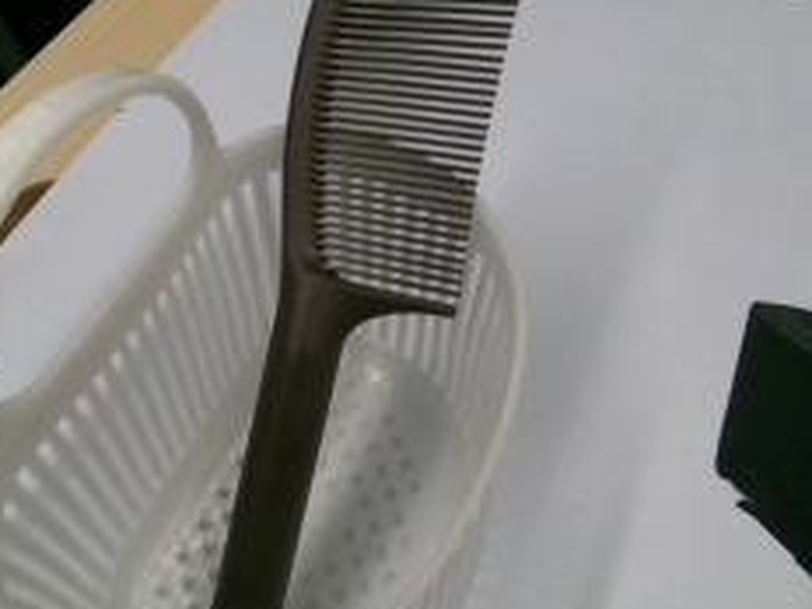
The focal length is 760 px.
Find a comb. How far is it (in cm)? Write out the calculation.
Pixel: (407, 33)
Edge pixels: (283, 279), (444, 314)
Apparent size = √((444 - 283)² + (314 - 279)²) = 165 px
Physical size ≈ 4.0 cm
Distance = focal length · physical size / apparent size = 760 · 4.0 / 165 = 18.4 cm
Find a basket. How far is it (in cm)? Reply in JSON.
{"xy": [99, 516], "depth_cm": 20.5}
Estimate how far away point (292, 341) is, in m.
0.185
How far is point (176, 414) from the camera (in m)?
0.224
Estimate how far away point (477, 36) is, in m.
0.173
